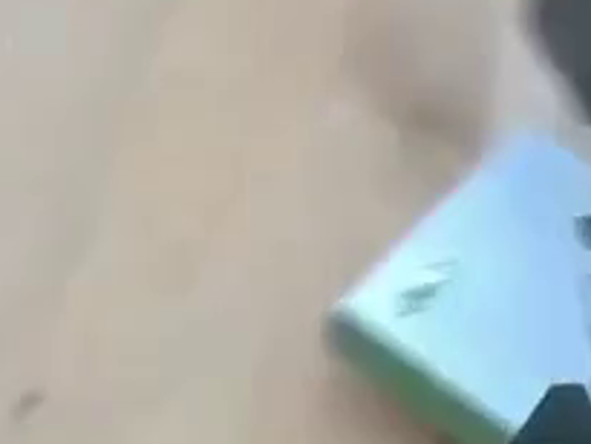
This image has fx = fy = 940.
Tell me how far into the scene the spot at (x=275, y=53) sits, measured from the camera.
27.6 centimeters
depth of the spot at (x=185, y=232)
23.8 centimeters
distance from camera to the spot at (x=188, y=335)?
22.2 centimeters
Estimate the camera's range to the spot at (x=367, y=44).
28.0 centimeters
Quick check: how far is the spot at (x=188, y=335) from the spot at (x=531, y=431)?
14.4 centimeters
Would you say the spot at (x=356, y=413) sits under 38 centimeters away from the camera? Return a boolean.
True
